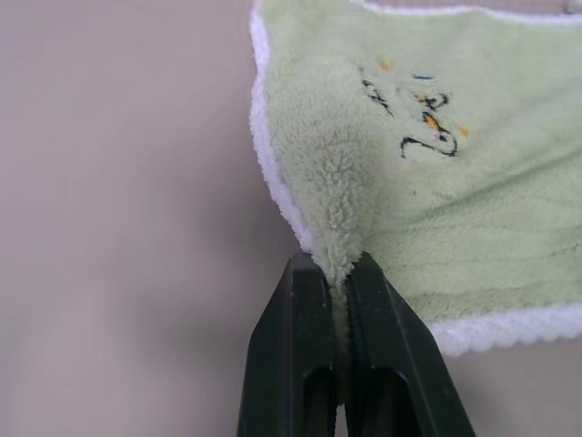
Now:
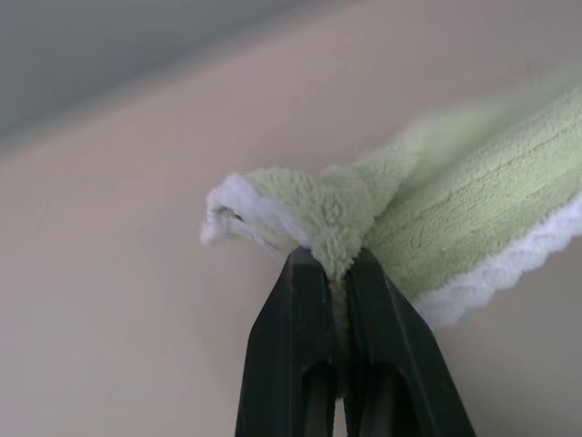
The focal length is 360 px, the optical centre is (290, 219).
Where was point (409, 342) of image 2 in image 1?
on the gripper
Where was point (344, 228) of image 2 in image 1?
moved
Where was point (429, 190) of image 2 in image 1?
moved
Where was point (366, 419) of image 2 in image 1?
on the gripper
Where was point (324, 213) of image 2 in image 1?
moved
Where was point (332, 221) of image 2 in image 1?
moved
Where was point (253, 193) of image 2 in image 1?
moved
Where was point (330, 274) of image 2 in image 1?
moved
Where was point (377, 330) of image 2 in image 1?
on the gripper
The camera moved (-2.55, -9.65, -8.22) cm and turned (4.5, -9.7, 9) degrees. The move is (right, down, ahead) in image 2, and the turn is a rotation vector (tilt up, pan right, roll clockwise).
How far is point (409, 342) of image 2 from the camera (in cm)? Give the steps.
Same point in image 1: it moves with the camera, so can't triangulate
Estimated depth ~ 6.3 cm
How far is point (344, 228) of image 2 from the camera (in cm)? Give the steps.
Same point in image 1: it moved, so can't triangulate
Estimated depth ~ 7.7 cm
